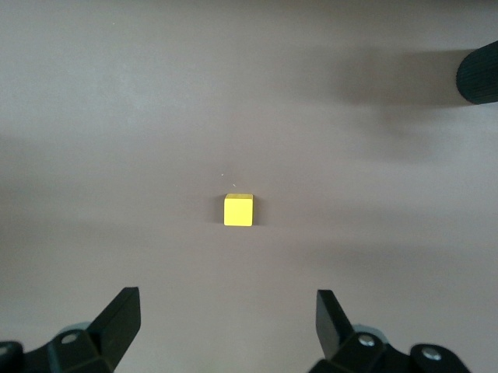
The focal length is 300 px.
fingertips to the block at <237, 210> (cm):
36.9
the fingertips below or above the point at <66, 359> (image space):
above
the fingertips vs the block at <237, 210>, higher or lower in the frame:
lower
